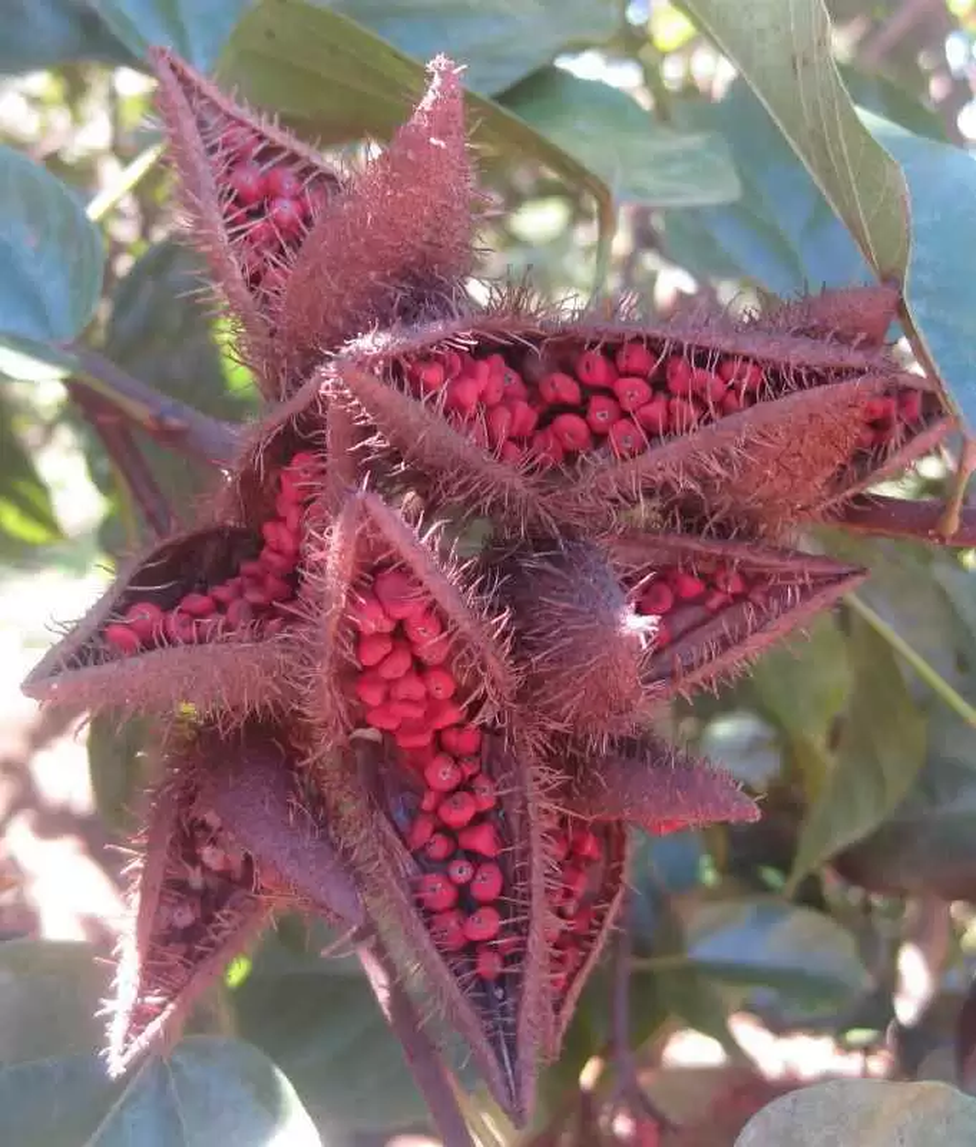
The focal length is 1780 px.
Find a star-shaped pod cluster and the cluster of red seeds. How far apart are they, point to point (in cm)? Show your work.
Star-shaped pod cluster: pixel (427, 647), depth ≈ 13.7 cm
Cluster of red seeds: pixel (604, 402), depth ≈ 14.9 cm
Offset in the image plane ≈ 2.5 cm
Depth offset = 14.9 - 13.7 = 1.2 cm
Total distance = sqrt(offset in the image plane^2 + depth offset^2) = sqrt(2.5^2 + 1.2^2) = 2.8 cm
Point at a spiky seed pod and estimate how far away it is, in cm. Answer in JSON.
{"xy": [639, 413], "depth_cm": 15.0}
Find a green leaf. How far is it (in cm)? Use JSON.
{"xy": [864, 754], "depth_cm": 22.7}
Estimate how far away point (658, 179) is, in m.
0.217
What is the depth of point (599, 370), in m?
0.149
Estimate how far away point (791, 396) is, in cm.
14.6
